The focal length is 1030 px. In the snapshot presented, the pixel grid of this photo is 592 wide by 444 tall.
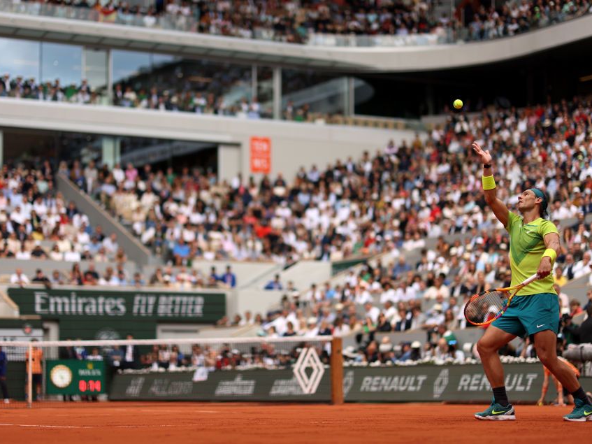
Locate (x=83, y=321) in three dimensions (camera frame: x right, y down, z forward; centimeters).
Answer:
(-675, 317, 3266)

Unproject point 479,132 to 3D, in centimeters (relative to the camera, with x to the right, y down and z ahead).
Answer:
(724, -353, 4090)

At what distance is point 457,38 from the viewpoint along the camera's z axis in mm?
46751

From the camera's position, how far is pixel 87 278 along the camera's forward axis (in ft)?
109

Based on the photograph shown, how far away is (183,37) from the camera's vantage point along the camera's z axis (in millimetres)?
43336

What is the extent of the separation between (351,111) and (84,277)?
741 inches

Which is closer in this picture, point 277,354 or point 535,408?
point 535,408

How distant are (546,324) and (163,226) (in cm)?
2807

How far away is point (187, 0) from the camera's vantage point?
4518 cm

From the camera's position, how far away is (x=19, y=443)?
340 inches

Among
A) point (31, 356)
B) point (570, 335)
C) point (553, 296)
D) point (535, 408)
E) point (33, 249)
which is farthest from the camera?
point (33, 249)

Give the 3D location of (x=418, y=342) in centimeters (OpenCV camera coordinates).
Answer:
(292, 289, 2478)

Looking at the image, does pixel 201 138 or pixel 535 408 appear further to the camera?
pixel 201 138

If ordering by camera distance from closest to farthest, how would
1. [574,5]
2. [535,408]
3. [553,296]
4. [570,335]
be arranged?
1. [553,296]
2. [535,408]
3. [570,335]
4. [574,5]

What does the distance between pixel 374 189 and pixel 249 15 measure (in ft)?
35.5

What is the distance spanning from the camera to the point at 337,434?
9.23 m

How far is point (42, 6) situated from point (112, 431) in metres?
33.4

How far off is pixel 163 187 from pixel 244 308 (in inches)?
292

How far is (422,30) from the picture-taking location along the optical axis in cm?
4812

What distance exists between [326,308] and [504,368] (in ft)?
36.8

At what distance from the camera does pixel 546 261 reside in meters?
10.2

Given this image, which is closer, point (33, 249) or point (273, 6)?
point (33, 249)

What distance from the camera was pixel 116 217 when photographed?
125 ft
